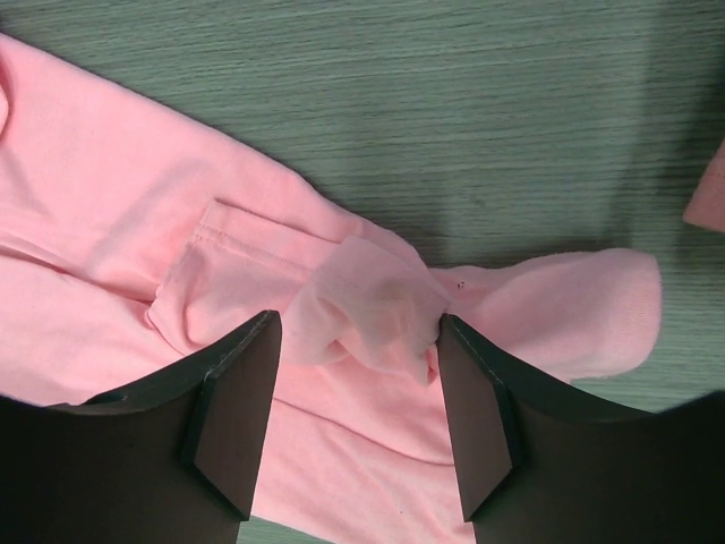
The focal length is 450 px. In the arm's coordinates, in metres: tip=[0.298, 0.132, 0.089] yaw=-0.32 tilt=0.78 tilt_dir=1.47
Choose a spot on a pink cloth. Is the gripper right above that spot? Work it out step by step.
Pink cloth: at (152, 231)
Spot straight below the gripper: (371, 309)
Error right in the picture ~ -0.131 m
Error up in the picture ~ 0.028 m
Picture right, in the arm's axes = (cos(yaw), sin(yaw)) = (cos(-0.32), sin(-0.32)) = (0.949, -0.315)
Picture up, in the arm's axes = (-sin(yaw), cos(yaw)) = (0.315, 0.949)
Move = error right * picture right + error up * picture up = -0.131 * (0.949, -0.315) + 0.028 * (0.315, 0.949) = (-0.115, 0.068) m
Goal = tip + move = (0.298, 0.132) + (-0.115, 0.068) = (0.183, 0.200) m
Distance to move = sqrt((-0.115)**2 + 0.068**2) = 0.134 m
Lined up (within 0.02 m)? 0.134 >= 0.02, so no
